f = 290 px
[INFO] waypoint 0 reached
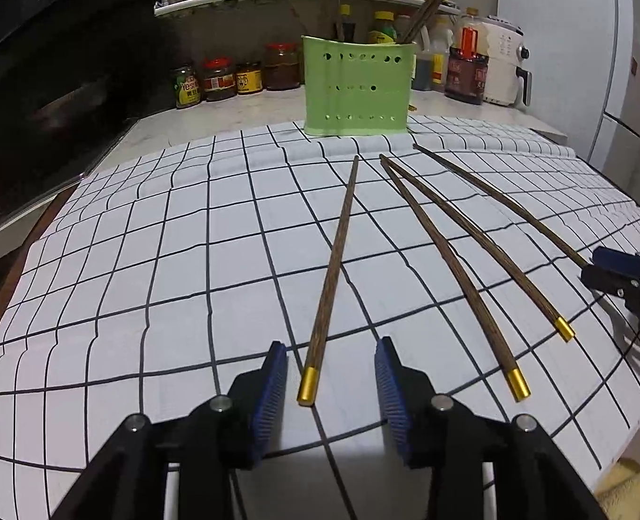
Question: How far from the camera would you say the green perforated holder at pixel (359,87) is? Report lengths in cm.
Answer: 31.0

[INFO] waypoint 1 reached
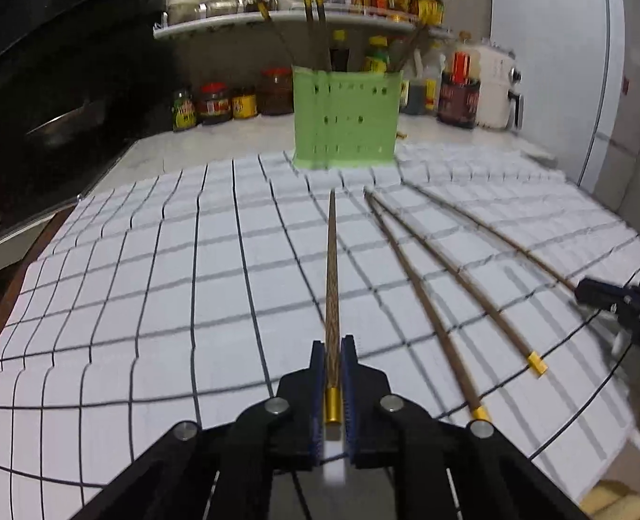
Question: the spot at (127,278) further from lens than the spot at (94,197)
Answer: No

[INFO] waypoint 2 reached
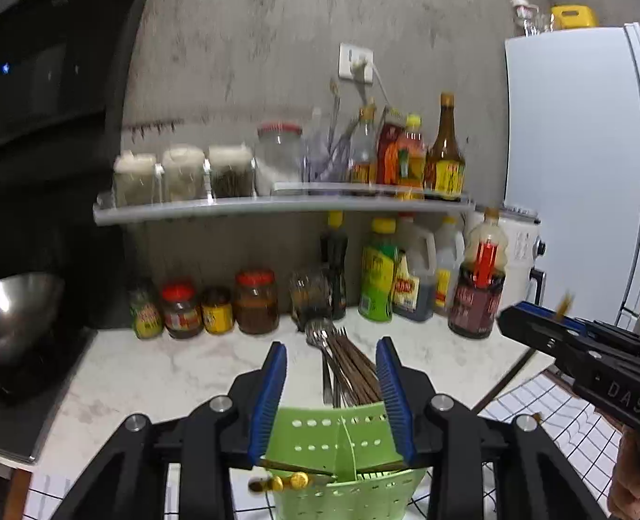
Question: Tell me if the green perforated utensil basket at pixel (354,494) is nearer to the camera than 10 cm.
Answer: No

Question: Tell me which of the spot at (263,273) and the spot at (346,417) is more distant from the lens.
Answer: spot at (263,273)

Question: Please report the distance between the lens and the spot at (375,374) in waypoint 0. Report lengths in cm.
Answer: 12.1

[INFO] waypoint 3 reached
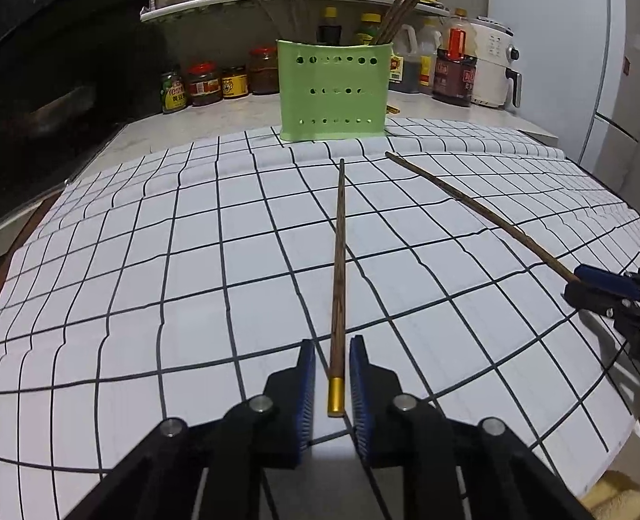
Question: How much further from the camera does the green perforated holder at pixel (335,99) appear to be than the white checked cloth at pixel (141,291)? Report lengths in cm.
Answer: 15.9

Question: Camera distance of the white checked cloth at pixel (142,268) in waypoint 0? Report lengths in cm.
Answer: 17.4

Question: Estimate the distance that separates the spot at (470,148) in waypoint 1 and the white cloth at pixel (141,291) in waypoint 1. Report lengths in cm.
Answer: 61.0

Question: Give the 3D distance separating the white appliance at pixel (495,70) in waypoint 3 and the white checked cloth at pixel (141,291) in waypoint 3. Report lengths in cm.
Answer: 97.1

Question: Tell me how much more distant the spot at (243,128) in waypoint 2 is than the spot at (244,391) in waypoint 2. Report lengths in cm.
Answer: 46.3

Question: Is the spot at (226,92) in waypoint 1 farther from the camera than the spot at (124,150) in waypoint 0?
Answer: Yes

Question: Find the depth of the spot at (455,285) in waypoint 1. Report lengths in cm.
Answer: 19.4

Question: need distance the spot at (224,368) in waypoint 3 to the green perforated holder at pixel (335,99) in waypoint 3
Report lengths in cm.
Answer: 32.0

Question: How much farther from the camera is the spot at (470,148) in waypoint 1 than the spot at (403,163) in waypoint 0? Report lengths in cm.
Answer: 23.2

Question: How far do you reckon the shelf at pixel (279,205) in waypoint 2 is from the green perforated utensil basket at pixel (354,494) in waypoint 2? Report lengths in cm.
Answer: 42.7

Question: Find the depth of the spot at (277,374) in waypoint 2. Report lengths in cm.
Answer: 10.3

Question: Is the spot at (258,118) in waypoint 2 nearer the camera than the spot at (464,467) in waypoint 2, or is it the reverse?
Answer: spot at (464,467) in waypoint 2

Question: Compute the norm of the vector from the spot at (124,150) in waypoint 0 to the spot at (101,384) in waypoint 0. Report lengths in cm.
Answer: 48.8

